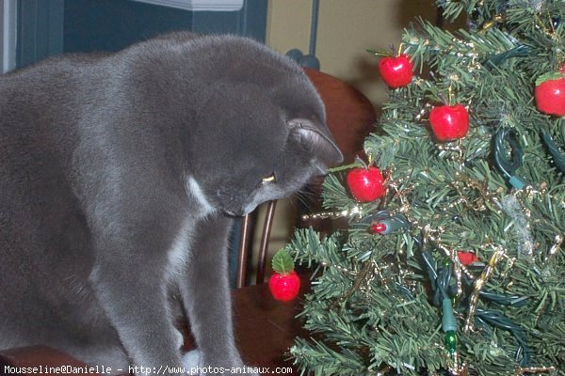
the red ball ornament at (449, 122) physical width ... 28 millimeters
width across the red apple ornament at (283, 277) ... 26 millimeters
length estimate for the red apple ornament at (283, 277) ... 45 millimeters
